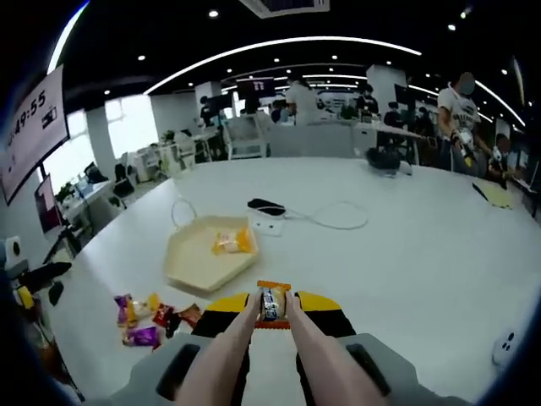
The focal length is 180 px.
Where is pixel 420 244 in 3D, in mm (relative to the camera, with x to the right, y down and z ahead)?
(325, 77, 292)

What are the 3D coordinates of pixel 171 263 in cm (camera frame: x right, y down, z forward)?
(-21.4, 11.2, 31.9)

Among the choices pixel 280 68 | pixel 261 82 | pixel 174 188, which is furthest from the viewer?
pixel 280 68

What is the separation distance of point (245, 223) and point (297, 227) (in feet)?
0.388

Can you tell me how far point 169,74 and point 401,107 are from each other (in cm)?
569.1

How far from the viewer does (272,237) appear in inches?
15.26

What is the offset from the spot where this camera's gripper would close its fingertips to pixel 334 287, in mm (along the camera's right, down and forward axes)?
(87, 70, 132)

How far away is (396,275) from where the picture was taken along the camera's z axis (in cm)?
25.0

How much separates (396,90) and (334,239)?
11.729 ft

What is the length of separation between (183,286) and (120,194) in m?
2.288

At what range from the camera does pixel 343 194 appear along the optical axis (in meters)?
0.516

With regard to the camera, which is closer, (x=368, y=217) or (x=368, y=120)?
(x=368, y=217)

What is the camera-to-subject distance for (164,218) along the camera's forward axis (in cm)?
51.1

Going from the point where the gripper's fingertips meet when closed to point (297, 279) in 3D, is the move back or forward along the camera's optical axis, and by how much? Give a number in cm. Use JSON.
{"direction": "forward", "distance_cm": 15.8}

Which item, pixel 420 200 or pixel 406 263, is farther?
pixel 420 200

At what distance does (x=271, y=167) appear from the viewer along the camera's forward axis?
0.817m

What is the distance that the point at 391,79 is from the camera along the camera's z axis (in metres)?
3.011

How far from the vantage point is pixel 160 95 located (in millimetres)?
4004

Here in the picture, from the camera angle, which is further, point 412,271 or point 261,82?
point 261,82

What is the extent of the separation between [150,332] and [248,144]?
2.119 m

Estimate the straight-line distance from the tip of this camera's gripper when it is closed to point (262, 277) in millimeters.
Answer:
183

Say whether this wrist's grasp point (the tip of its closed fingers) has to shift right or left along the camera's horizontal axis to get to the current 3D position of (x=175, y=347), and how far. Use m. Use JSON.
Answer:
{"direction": "left", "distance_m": 0.048}

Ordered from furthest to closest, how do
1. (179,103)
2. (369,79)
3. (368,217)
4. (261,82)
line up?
1. (179,103)
2. (369,79)
3. (261,82)
4. (368,217)

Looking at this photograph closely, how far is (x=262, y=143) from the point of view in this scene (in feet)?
6.574

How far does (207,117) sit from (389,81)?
16.030ft

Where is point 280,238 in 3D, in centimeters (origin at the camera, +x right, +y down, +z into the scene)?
(1.4, 6.1, 38.3)

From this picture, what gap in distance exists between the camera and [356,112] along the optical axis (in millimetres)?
2397
